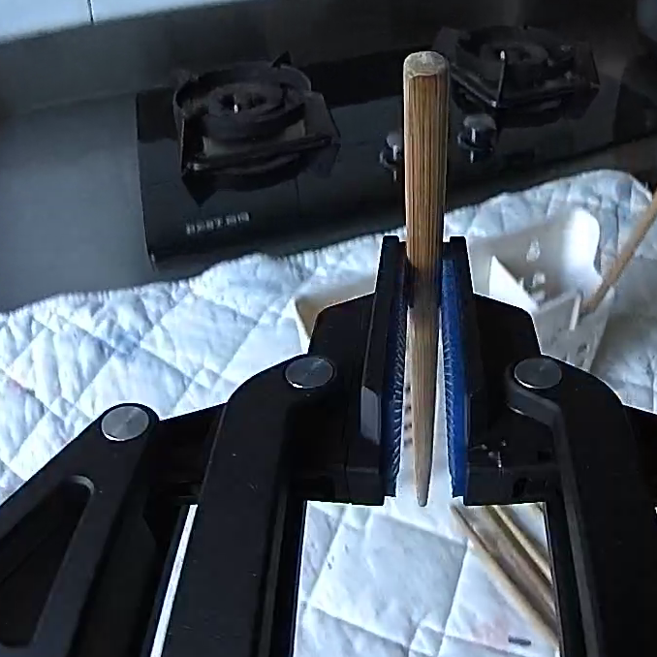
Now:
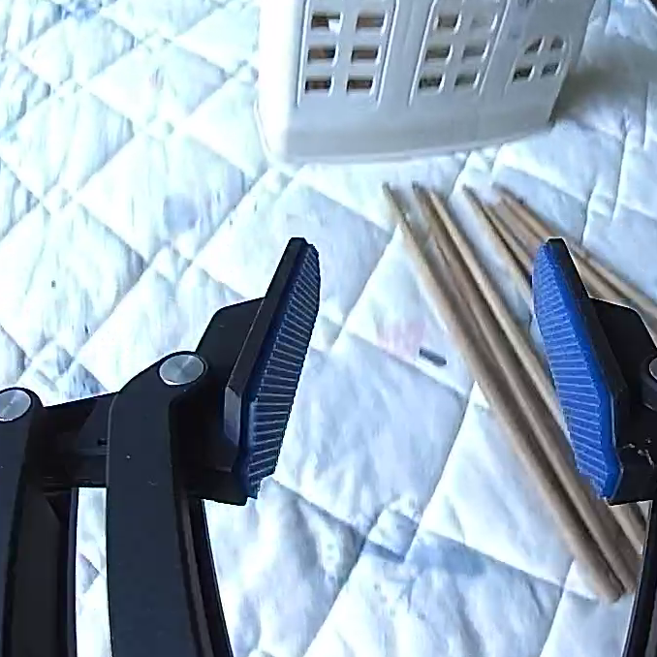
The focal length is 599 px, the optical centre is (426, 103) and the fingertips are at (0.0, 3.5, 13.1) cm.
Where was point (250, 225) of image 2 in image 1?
[346, 566]
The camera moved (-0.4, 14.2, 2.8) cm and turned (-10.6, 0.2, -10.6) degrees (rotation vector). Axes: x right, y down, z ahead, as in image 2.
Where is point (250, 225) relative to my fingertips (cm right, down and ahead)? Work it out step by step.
Same point in image 1: (346, 566)
Lens distortion: too large to triangulate
Depth ~ 28.7 cm
Right of the camera ~ -8.9 cm
Down from the camera ~ 6.1 cm
From the fingertips = (right, down, depth) - fingertips = (-8.9, 6.1, 28.7) - (0.0, 3.5, 13.1) = (-8.9, 2.6, 15.6) cm
Would the fingertips close on that exact spot? no
